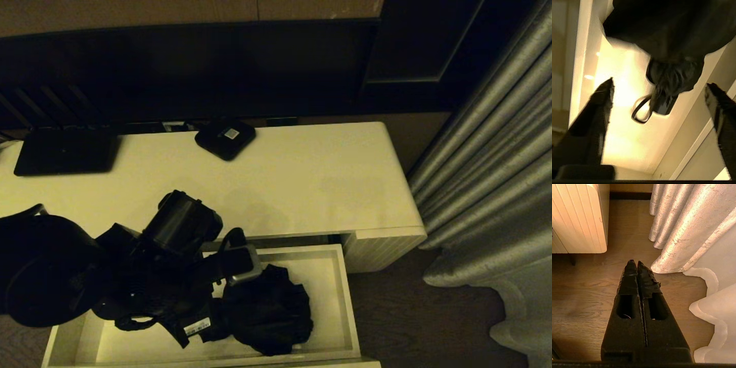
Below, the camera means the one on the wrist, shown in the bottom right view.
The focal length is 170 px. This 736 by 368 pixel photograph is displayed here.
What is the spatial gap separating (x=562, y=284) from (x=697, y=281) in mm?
557

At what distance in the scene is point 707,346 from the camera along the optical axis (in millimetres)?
633

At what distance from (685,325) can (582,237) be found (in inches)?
19.26

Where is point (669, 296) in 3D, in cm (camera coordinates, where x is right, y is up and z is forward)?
(9.9, -8.0, 67.5)

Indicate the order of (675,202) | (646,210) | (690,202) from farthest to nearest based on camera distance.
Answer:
(646,210)
(675,202)
(690,202)

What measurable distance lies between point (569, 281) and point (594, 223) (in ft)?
1.04

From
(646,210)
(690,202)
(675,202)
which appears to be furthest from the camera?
(646,210)

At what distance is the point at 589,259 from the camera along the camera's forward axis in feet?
2.25

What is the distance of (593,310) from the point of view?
616 mm

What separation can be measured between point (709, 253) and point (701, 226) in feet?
0.57

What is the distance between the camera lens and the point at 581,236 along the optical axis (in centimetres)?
47.4

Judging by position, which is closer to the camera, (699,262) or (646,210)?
(699,262)

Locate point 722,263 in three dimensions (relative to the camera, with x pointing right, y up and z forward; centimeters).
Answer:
(24.6, 4.0, 55.8)

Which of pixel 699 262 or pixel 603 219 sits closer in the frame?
pixel 603 219

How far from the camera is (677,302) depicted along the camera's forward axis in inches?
26.40

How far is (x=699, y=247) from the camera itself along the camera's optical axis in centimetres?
48.6

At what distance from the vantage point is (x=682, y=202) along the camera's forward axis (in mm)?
476

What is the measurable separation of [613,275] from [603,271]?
44 millimetres

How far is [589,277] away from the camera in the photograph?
0.66 meters

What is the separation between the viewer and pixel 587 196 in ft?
1.13

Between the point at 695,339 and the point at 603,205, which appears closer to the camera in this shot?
the point at 603,205

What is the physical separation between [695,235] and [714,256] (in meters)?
0.16

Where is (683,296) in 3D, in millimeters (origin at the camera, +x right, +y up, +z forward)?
(154, -83, 681)
